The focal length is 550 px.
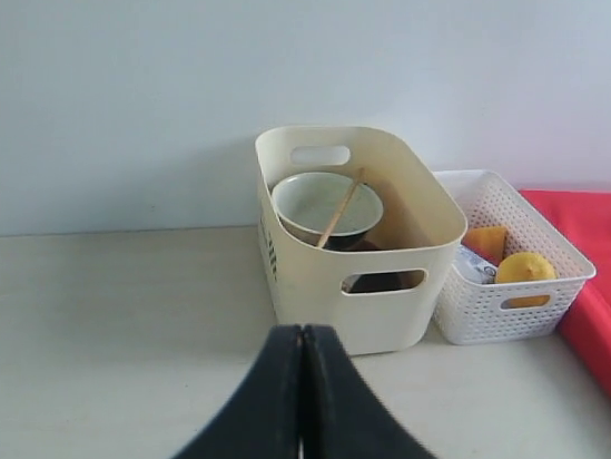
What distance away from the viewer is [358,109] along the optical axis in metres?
0.649

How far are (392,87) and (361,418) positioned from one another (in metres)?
0.599

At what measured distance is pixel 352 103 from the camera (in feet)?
2.107

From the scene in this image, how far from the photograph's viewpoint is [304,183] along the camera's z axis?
0.659 m

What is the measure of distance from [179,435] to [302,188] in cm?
31.2

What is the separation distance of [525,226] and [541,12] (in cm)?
24.1

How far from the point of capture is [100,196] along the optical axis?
0.649 m

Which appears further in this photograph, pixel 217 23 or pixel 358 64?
pixel 358 64

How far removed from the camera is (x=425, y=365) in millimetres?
543

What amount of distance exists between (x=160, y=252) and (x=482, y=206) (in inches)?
16.20

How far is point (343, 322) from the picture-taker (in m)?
0.502

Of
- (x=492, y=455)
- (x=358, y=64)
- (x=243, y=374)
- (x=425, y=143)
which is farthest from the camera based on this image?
(x=425, y=143)

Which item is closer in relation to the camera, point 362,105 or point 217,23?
point 217,23

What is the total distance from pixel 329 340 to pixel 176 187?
22.88 inches

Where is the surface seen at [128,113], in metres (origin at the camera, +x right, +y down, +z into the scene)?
(-0.193, -0.127, 0.596)

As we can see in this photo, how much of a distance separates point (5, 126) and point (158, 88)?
165 mm

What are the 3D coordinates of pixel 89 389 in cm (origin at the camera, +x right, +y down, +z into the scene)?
(-19.1, 14.1, 49.0)

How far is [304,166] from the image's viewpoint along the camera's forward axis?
0.670 meters

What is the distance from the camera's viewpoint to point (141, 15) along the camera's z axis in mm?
540

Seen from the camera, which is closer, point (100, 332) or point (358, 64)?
point (100, 332)

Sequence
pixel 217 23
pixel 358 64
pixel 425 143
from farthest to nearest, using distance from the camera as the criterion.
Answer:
pixel 425 143 → pixel 358 64 → pixel 217 23

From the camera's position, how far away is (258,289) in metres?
0.614

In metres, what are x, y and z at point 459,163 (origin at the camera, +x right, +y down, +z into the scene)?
(0.203, -0.088, 0.725)
